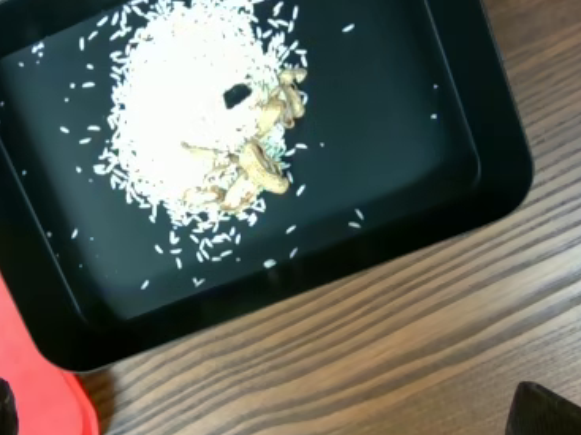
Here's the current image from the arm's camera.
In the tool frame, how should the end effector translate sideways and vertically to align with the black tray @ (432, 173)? 9.4 cm right, 2.5 cm down
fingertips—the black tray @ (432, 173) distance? Around 22.1 cm
